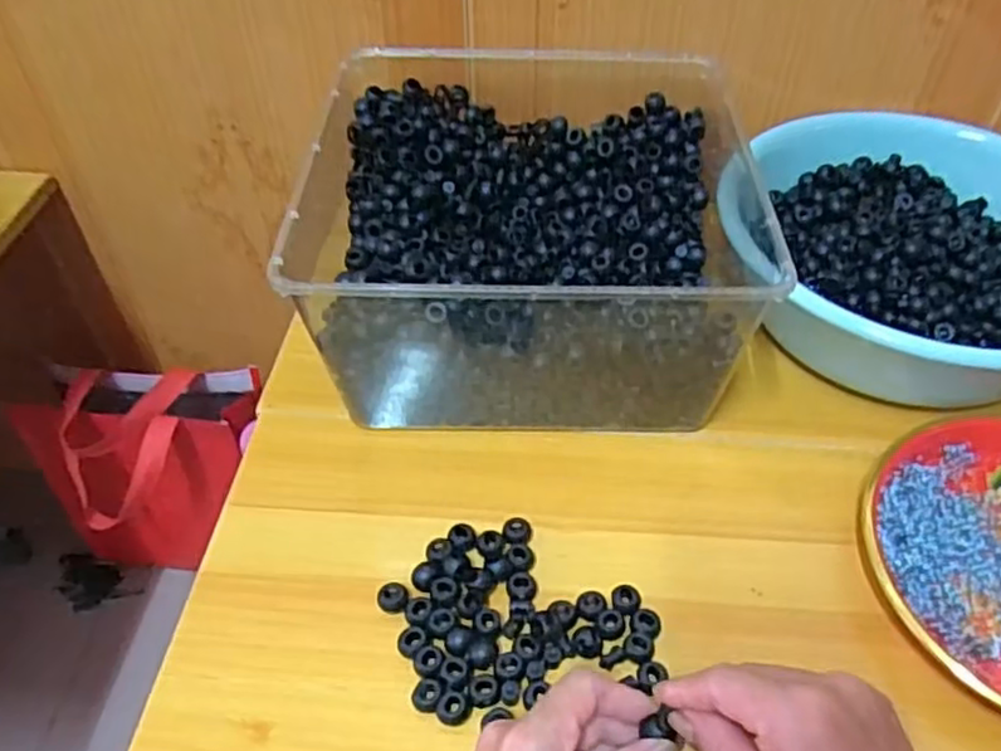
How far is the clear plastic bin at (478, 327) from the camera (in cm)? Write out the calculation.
Opposite edges: (265, 271), (792, 271)
Actual size ≈ 39.6 cm
Size in the image = 792 − 265 = 527 px
Focal length ≈ 800 px
Depth = focal length × actual size / size in the image = 800 × 39.6 / 527 = 60.1 cm
